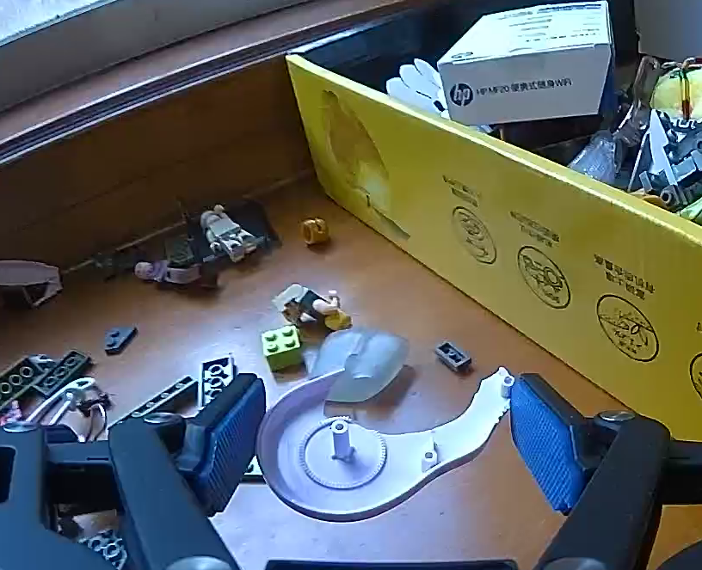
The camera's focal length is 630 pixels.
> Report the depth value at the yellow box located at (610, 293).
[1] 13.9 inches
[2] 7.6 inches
2
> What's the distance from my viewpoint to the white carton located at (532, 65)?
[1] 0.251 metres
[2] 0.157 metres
1
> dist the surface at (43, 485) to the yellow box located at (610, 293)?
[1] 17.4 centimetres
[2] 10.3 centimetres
1
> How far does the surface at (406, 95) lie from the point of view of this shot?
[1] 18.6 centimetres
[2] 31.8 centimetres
2
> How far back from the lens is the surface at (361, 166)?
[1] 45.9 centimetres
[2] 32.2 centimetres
2
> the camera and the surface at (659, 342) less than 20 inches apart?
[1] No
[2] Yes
2
